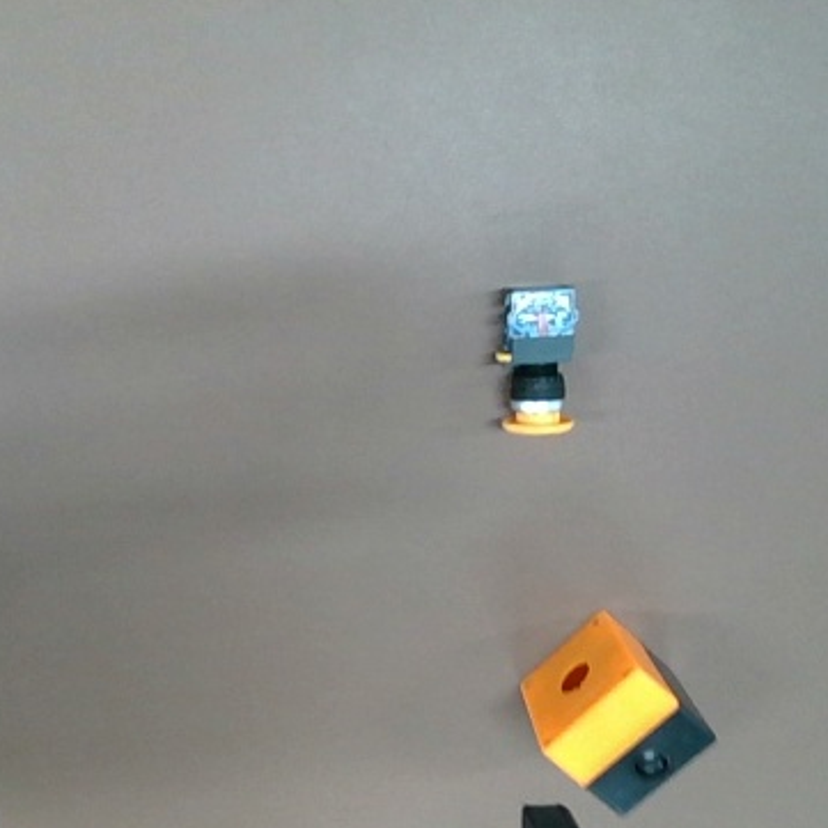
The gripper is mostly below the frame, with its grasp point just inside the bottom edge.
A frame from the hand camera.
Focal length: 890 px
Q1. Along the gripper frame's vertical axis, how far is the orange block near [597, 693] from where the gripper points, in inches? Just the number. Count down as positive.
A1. +3.2

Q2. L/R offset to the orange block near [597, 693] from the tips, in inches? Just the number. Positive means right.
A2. +6.5

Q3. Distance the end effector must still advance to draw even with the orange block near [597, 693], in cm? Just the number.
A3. 30.9

